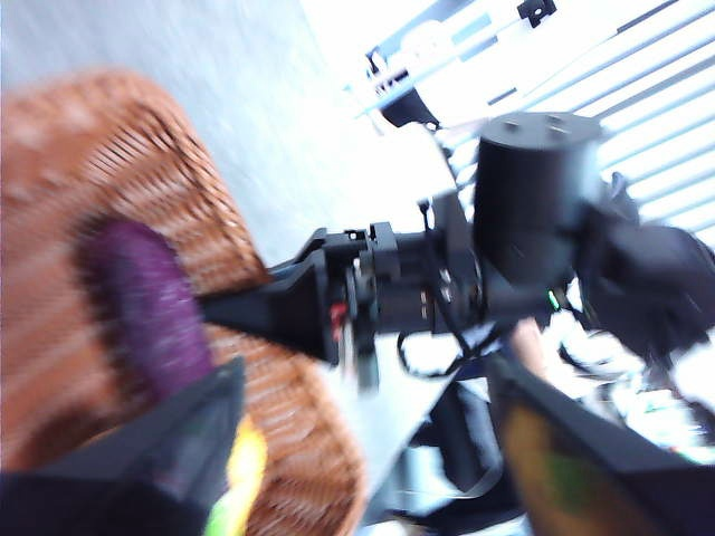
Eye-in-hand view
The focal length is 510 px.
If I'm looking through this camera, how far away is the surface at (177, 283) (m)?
0.264
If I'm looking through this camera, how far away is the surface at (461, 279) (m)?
0.277
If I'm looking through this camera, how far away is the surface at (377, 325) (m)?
0.285
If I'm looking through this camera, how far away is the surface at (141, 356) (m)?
0.250
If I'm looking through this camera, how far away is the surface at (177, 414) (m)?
0.093
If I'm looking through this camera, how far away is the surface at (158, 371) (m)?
0.247
